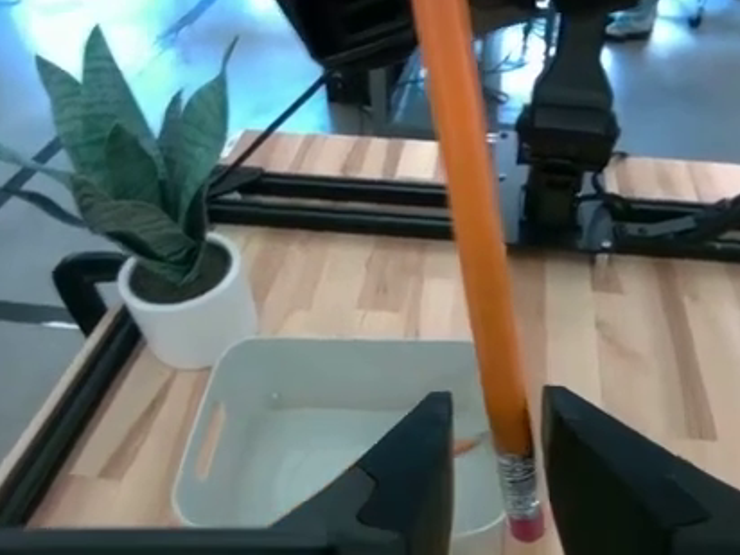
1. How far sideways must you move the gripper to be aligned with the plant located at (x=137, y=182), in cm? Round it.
left 21 cm
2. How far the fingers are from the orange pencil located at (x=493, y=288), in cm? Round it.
3 cm
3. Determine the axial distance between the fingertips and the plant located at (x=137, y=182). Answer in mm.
294 mm
